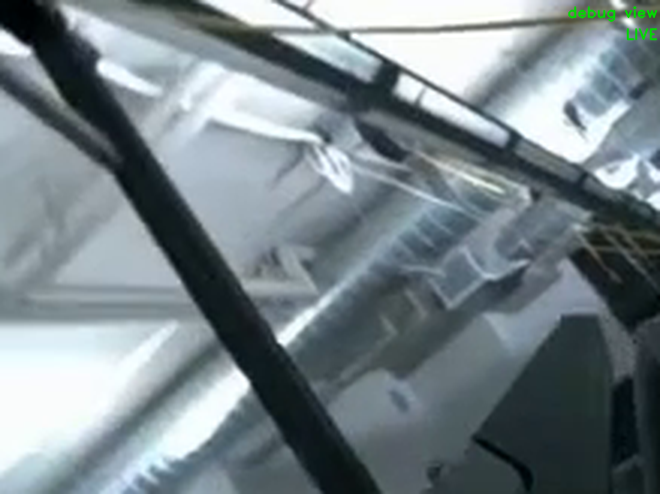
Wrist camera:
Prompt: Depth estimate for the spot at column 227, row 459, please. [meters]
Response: 4.37 m.

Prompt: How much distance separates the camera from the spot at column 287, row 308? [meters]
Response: 3.96 m.

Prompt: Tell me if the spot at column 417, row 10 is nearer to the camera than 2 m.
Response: No.

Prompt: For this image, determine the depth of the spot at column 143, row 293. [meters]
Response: 3.87 m.

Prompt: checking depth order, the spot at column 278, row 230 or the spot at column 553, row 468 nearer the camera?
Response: The spot at column 553, row 468.

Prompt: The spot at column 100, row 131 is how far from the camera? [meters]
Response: 0.96 m.

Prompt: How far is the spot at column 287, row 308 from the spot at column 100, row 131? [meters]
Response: 3.02 m.

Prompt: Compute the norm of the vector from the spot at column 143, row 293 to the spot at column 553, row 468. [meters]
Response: 3.87 m.

